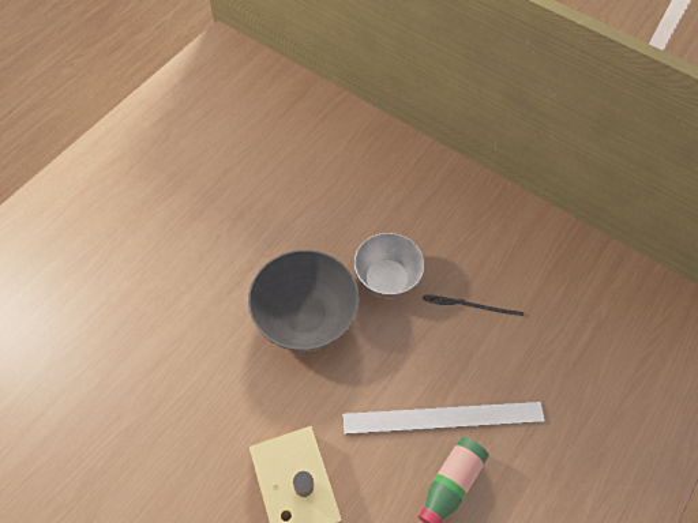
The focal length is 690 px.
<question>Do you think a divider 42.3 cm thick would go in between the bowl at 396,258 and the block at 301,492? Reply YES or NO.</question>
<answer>NO</answer>
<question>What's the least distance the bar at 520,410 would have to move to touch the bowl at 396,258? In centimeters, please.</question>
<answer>16.7</answer>
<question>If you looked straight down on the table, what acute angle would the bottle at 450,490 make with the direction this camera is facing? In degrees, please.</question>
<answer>33</answer>
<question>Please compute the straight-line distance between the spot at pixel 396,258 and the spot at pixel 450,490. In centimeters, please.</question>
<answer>37.3</answer>
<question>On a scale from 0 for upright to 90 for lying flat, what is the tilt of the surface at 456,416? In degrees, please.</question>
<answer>90</answer>
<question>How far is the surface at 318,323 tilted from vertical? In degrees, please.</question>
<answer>87</answer>
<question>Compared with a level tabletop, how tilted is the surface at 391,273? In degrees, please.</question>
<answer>0</answer>
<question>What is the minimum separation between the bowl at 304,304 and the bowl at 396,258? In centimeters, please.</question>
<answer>1.0</answer>
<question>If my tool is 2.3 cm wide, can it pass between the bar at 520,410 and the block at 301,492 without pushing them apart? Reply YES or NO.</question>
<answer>YES</answer>
